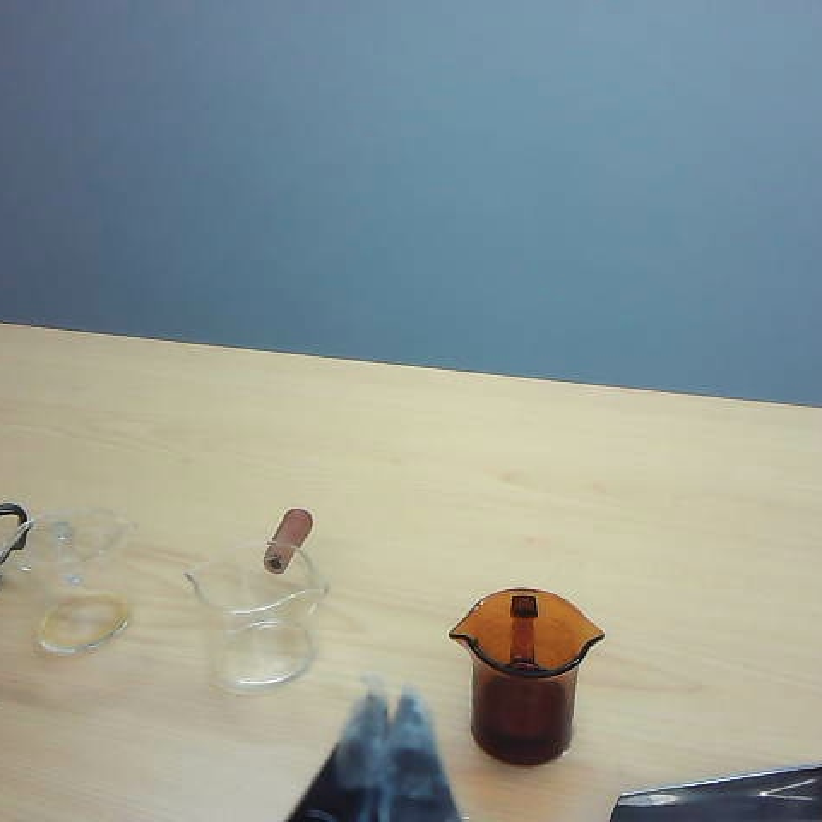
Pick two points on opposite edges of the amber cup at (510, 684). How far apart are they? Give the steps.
True span ≈ 8.0 cm
Opposite edges: (489, 753), (540, 590)
Span in pixels = √((540 - 489)² + (753 - 590)²) = 171 px
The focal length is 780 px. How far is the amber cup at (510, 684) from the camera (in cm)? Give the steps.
Depth = focal length × true span / span in pixels = 780 × 8.0 / 171 = 36.5 cm
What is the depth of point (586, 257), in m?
0.862
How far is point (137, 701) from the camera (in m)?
0.405
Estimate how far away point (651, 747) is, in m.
0.384
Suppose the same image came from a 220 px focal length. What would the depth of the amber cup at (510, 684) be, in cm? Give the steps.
Depth = focal length × true span / span in pixels = 220 × 8.0 / 171 = 10.3 cm
